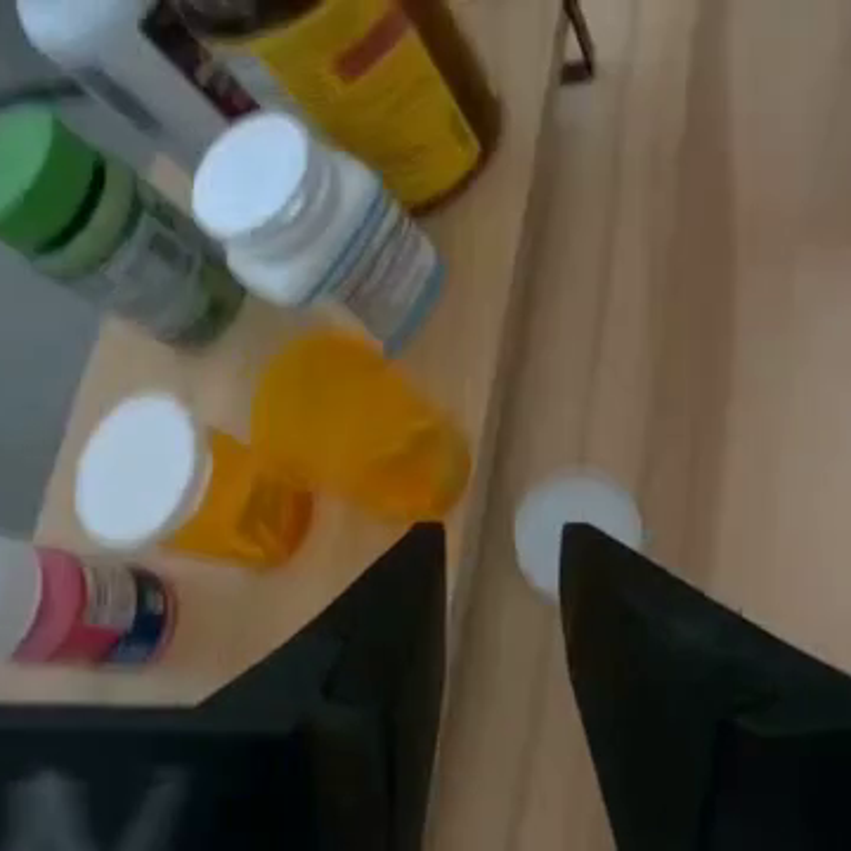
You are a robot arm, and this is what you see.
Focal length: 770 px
which way does the white supplement bottle at column 327, row 247 need to move to get to the green bottle at column 53, row 197? left or right?
Left
Need to move the gripper away from the orange bottle at column 348, row 424 — which way sideways should it go?
Right
In the image, going from the green bottle at column 53, row 197 to the orange bottle at column 348, row 424, is the direction up or down?
Down
